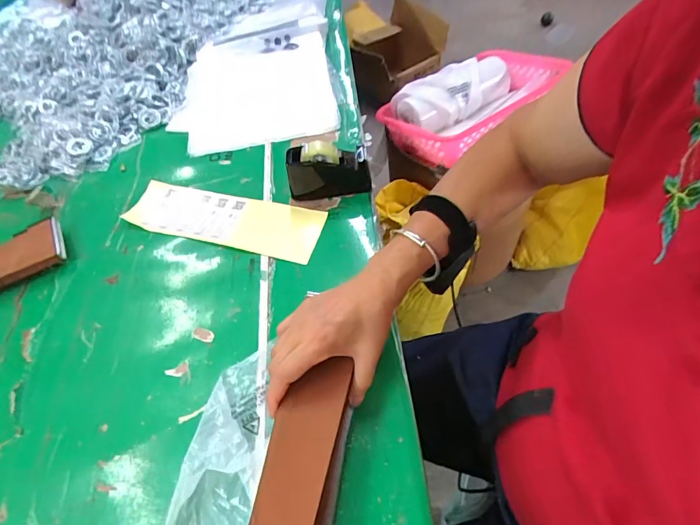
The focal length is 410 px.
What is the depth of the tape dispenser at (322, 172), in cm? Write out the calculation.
Edge pixels: (287, 173), (370, 173)
Physical size ≈ 11.8 cm
Size in pixels = 370 - 287 = 83 px
Distance = focal length · physical size / size in pixels = 410 · 11.8 / 83 = 58.3 cm
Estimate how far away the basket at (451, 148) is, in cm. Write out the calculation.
Edge pixels: (421, 163), (558, 57)
Physical size ≈ 37.9 cm
Size in pixels = √((558 - 421)² + (163 - 57)²) = 173 px
Distance = focal length · physical size / size in pixels = 410 · 37.9 / 173 = 89.8 cm
